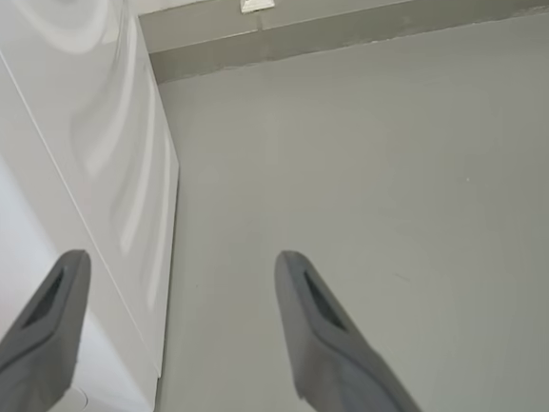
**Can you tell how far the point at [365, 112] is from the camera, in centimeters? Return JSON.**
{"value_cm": 82.0}

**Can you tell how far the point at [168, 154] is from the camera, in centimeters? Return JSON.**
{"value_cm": 66.9}

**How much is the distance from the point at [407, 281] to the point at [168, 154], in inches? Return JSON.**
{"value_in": 13.8}

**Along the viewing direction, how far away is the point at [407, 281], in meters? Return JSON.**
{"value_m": 0.569}

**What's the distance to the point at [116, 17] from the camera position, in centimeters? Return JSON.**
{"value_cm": 48.0}

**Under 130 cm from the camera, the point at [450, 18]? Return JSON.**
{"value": true}

